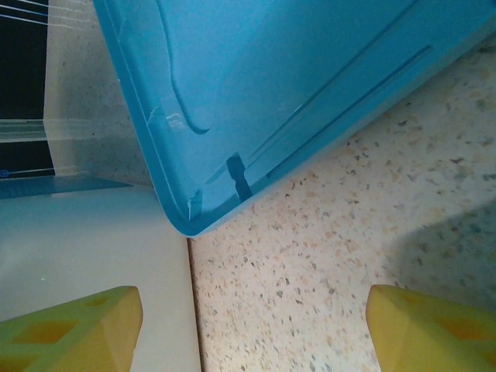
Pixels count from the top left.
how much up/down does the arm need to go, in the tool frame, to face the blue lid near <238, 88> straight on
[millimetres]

It's 52 millimetres up.

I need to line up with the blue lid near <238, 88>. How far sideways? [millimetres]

Estimate: 7 millimetres left.

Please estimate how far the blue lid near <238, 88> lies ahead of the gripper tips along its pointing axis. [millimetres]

The blue lid near <238, 88>: 73 millimetres.

